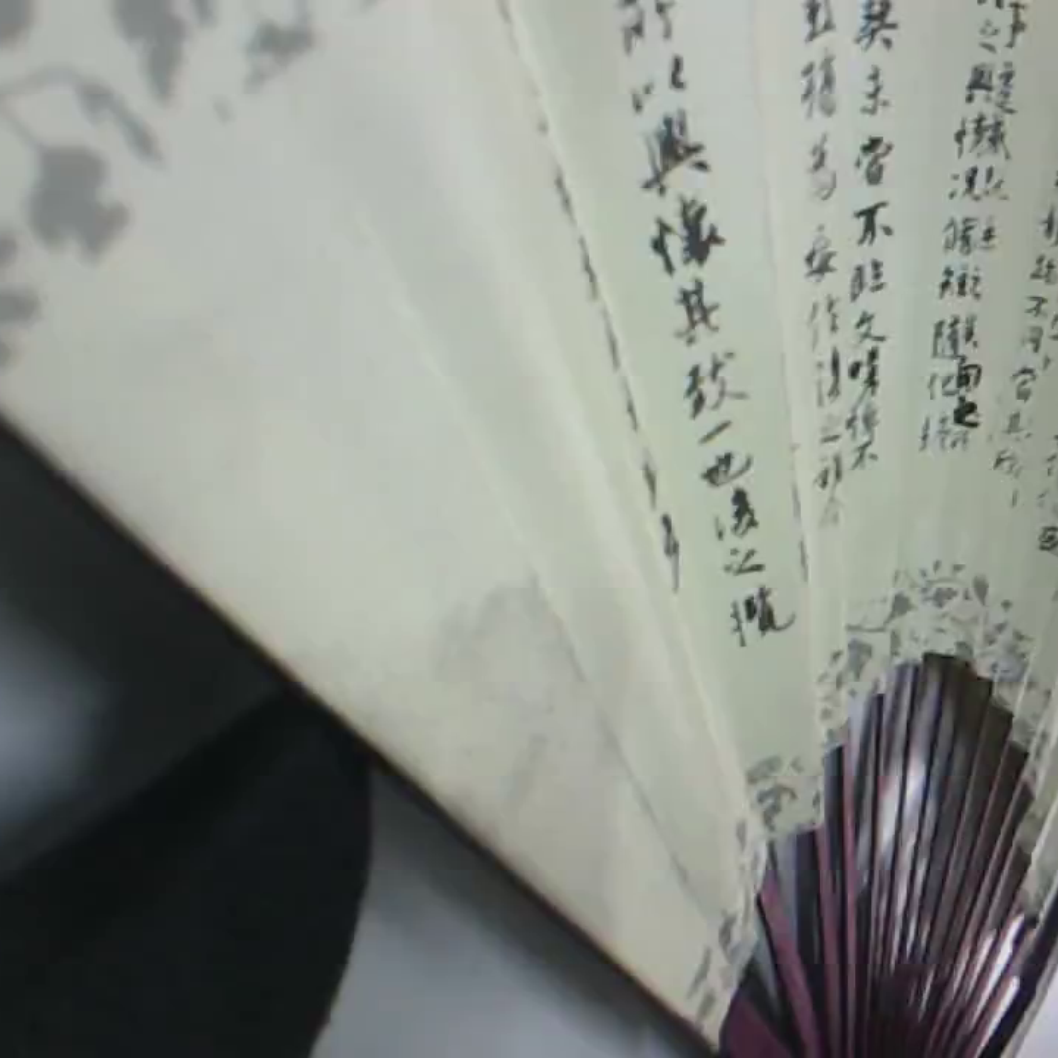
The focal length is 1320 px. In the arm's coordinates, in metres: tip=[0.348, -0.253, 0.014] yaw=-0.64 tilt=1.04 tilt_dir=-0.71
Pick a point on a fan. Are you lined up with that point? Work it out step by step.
Fan: pixel (589, 335)
Where the gripper would land if it went straight down: (425, 665)
Gap right in the picture ≈ 0.031 m
Gap up in the picture ≈ 0.027 m
Picture right, in the arm's axes = (cos(yaw), sin(yaw)) = (cos(-0.64), sin(-0.64)) = (0.802, -0.597)
Picture up, in the arm's axes = (-sin(yaw), cos(yaw)) = (0.597, 0.802)
Move = gap right × picture right + gap up × picture up = 0.031 × (0.802, -0.597) + 0.027 × (0.597, 0.802) = (0.041, 0.003) m
Goal = tip + move = (0.348, -0.253) + (0.041, 0.003) = (0.389, -0.250) m
Distance to move = √(0.041² + 0.003²) = 0.041 m
Lined up (within 0.02 m)? 0.041 ≥ 0.02, so no
